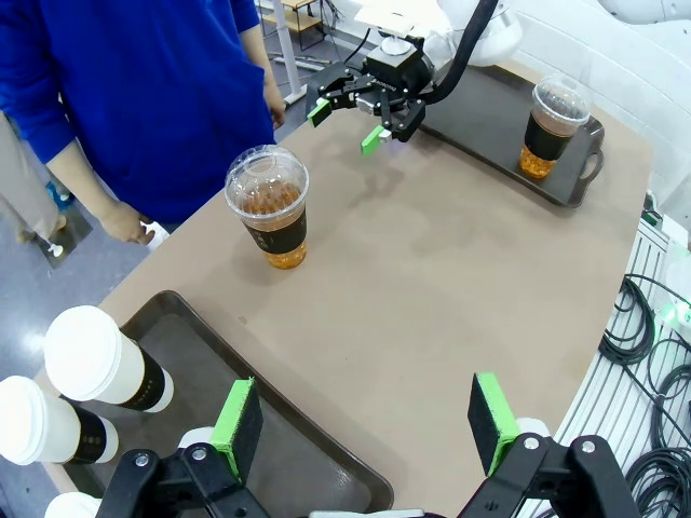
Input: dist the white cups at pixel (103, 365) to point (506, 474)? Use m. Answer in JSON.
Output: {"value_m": 0.329}
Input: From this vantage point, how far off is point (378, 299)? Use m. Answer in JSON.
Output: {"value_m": 0.501}
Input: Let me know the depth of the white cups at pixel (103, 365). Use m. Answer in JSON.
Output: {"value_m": 0.290}
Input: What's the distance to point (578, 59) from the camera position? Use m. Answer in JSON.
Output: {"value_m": 1.168}
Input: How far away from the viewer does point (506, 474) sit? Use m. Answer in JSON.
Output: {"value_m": 0.083}
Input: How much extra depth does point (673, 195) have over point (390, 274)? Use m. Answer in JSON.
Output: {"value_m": 0.668}
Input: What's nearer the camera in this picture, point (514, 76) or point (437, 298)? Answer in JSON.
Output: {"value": "point (437, 298)"}
